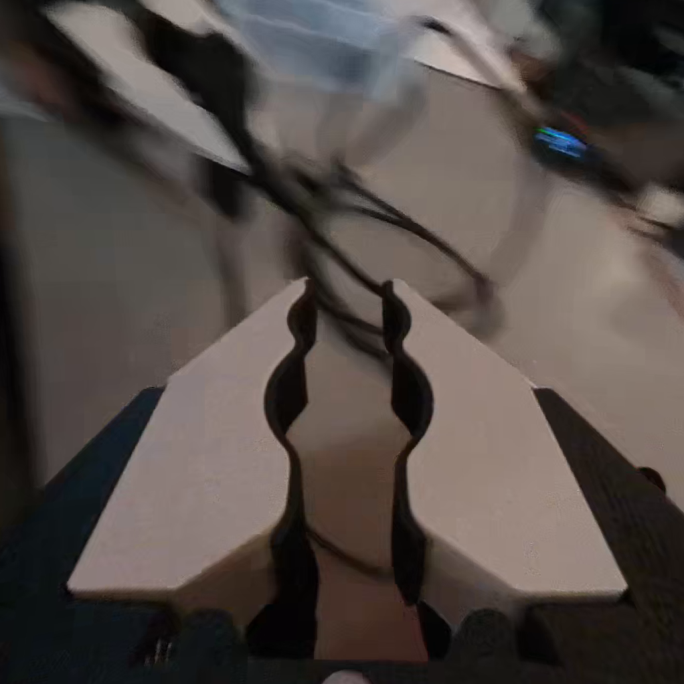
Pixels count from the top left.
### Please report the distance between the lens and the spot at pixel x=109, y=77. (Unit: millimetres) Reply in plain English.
The distance from the camera to the spot at pixel x=109, y=77 is 246 millimetres.

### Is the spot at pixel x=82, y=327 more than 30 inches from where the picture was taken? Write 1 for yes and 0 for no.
0

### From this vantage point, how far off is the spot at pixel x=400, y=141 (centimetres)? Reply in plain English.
The camera sees the spot at pixel x=400, y=141 at a depth of 49.0 centimetres.

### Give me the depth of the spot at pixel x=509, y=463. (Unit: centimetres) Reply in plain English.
The camera is separated from the spot at pixel x=509, y=463 by 8.0 centimetres.

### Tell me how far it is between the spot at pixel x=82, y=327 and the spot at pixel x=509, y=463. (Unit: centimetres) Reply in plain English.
The vector from the spot at pixel x=82, y=327 to the spot at pixel x=509, y=463 has a length of 24.9 centimetres.

